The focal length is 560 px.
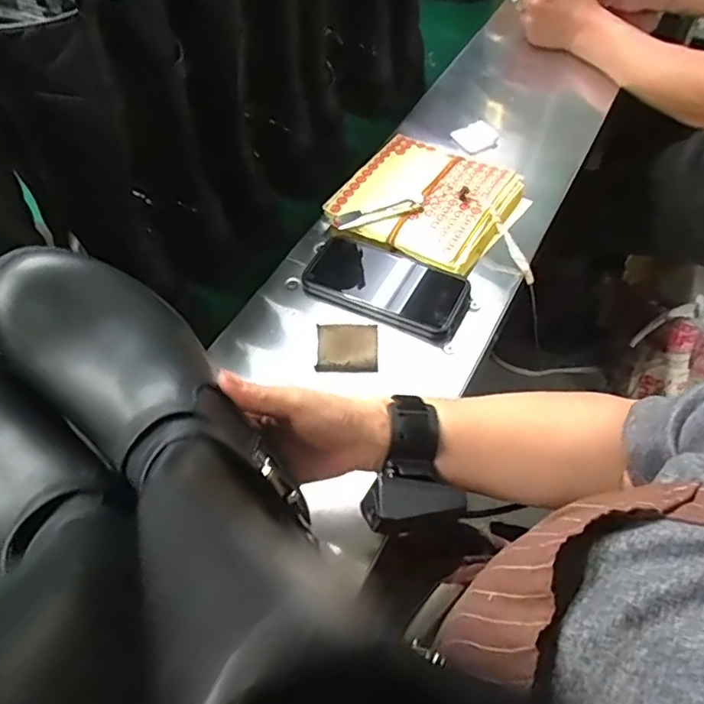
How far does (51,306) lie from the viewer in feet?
1.020

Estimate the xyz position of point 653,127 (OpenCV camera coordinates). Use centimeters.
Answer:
(49.7, -37.0, 91.0)

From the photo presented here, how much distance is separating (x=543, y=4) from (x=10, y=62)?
0.708m

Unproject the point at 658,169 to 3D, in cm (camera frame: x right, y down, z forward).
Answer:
(56.0, -33.4, 101.0)

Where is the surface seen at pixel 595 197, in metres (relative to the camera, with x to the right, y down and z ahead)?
(0.433, -0.275, 0.989)

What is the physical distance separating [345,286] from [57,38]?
0.638m

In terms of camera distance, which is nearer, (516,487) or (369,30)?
(516,487)

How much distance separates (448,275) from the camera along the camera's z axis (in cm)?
58.7

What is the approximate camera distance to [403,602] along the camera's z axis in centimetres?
52.8

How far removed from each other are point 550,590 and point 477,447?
181 mm

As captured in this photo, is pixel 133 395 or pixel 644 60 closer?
pixel 133 395

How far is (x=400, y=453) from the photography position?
0.398m

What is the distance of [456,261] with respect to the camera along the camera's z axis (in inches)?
22.81

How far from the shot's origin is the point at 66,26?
35.8 cm

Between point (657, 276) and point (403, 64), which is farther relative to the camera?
point (657, 276)

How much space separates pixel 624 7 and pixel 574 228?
380 millimetres

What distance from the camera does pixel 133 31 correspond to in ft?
1.301

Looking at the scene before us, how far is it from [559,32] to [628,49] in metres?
0.108

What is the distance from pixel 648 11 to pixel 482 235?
0.696 meters

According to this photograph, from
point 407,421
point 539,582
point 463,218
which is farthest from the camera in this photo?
point 463,218

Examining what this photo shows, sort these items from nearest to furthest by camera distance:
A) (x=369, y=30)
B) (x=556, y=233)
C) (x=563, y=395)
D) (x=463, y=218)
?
(x=563, y=395), (x=463, y=218), (x=369, y=30), (x=556, y=233)

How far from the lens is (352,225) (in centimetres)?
61.9

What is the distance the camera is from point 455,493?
40.1 cm
